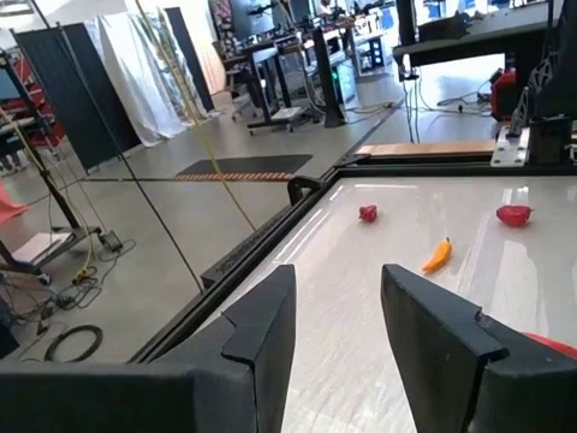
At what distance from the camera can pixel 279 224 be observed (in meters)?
0.684

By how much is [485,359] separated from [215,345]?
0.137 ft

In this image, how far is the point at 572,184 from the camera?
0.569 m

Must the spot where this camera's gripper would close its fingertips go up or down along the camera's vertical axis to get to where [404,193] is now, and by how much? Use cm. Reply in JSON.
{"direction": "up", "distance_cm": 6.2}

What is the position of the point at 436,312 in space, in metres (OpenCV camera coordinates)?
(0.029, 0.019, 0.074)

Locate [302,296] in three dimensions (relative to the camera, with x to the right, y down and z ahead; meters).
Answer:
(0.018, 0.105, 0.509)

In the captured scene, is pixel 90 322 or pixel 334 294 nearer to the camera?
pixel 334 294

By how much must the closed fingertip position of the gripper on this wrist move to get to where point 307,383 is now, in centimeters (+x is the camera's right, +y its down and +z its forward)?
(0.4, 14.5, 27.5)

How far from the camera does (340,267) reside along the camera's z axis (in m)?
0.540

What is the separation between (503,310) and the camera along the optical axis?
0.395m

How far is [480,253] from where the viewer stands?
0.485 metres

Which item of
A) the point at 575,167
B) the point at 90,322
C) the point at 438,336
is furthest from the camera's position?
the point at 90,322

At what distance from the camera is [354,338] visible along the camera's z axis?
1.372 feet

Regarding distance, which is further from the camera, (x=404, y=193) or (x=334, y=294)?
(x=404, y=193)

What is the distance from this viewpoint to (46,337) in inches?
76.21

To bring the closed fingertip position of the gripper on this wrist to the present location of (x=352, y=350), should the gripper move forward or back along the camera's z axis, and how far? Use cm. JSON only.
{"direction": "forward", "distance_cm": 29.6}

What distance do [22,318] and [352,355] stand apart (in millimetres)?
2352

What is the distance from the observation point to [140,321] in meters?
1.850

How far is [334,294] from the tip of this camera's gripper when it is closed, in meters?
0.395

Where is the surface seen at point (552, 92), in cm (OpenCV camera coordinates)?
(36.3, -17.1, 51.9)

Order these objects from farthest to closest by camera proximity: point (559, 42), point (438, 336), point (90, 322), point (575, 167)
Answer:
point (90, 322)
point (575, 167)
point (559, 42)
point (438, 336)

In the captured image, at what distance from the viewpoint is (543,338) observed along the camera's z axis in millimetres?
350

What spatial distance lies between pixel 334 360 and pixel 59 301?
7.394 ft

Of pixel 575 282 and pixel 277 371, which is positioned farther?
pixel 575 282

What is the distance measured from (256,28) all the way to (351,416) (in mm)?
4307

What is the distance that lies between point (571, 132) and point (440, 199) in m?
0.219

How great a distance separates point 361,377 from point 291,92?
461.0 centimetres
